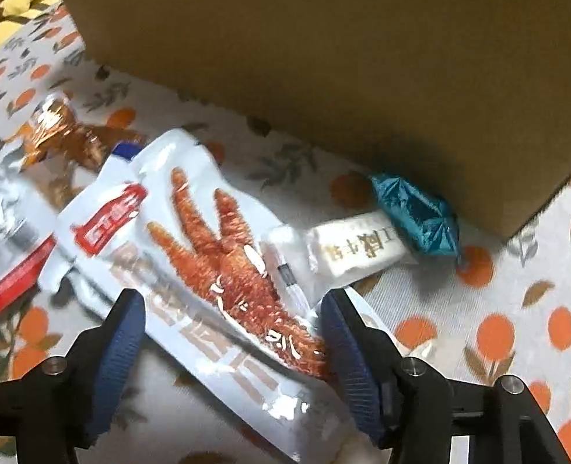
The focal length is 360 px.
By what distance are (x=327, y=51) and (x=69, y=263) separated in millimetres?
137

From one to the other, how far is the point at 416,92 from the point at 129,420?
6.62 inches

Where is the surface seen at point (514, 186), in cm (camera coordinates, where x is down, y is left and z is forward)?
(-1.6, -9.3, 12.2)

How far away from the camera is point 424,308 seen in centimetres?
14.3

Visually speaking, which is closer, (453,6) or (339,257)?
(453,6)

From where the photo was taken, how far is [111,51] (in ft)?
0.660

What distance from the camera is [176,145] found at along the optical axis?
15.1cm

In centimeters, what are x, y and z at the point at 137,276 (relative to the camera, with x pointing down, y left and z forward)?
(1.9, 5.8, 13.3)

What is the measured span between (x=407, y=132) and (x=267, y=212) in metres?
0.066

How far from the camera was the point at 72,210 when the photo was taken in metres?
0.137

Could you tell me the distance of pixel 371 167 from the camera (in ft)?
0.556

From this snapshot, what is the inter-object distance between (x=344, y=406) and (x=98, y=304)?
0.349 feet

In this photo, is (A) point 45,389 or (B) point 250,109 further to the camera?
(B) point 250,109

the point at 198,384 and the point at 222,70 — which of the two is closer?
the point at 198,384

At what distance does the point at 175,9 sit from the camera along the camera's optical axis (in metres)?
0.138

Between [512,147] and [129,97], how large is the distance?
0.217 metres

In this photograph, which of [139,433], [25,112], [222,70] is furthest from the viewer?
[25,112]

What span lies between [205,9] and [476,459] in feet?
0.590

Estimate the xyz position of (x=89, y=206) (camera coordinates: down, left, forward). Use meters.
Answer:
(-0.010, 0.084, 0.138)

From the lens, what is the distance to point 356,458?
4.49 inches

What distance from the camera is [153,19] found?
15.2 centimetres

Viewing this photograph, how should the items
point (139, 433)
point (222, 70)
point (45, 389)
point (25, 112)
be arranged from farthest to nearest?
point (25, 112)
point (222, 70)
point (139, 433)
point (45, 389)

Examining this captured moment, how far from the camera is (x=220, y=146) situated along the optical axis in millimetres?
184
